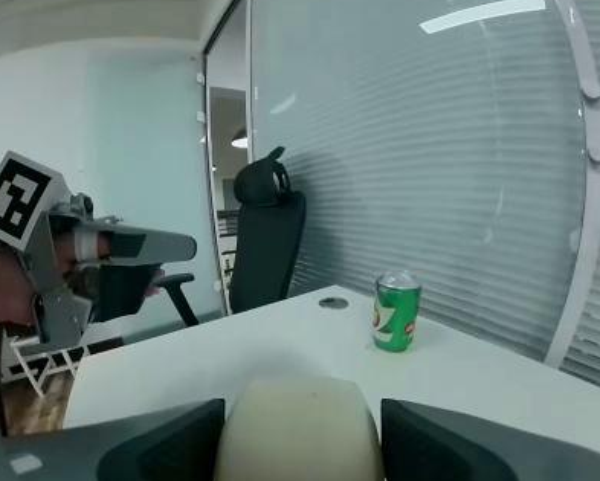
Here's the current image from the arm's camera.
Question: Which lies at the greater depth: pixel (142, 219) or pixel (248, 350)?
Answer: pixel (142, 219)

Question: depth from camera for pixel (341, 231)
Use cm.
Answer: 67.5

Question: Which one is farther, camera-wise: pixel (313, 129) or pixel (315, 358)?
Answer: pixel (313, 129)

Question: Which sits further from the lens, pixel (234, 133) or pixel (434, 116)?
Answer: pixel (234, 133)

